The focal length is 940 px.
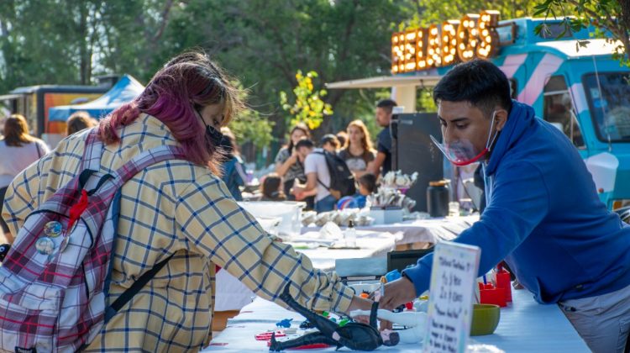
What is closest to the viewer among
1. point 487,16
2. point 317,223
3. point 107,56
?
point 317,223

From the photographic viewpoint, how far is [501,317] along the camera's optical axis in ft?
10.7

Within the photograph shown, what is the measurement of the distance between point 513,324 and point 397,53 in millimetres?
9941

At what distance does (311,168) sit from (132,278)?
294 inches

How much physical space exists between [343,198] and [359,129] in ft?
7.62

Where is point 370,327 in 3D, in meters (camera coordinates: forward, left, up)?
(2.81, -0.17, -0.45)

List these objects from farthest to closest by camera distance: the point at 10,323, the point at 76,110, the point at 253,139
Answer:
the point at 253,139 → the point at 76,110 → the point at 10,323

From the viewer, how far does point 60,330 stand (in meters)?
2.54

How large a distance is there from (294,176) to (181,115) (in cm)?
922

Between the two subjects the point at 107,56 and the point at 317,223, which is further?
the point at 107,56

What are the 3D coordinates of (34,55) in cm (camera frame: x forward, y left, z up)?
(3962, 1186, 510)

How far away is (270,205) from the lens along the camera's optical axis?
649 cm

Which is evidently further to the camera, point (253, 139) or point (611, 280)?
point (253, 139)

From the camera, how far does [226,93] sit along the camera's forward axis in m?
2.95

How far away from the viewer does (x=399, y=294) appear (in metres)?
2.90

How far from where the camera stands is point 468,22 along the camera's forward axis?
10469 millimetres

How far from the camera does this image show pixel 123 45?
1519 inches

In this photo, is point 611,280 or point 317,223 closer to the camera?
point 611,280

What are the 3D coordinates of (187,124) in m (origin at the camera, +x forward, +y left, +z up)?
(2.78, 0.38, 0.15)

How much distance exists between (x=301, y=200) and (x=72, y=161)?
762cm

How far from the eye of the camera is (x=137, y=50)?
38.3m

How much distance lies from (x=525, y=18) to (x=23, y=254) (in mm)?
8296

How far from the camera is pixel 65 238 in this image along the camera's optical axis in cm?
256
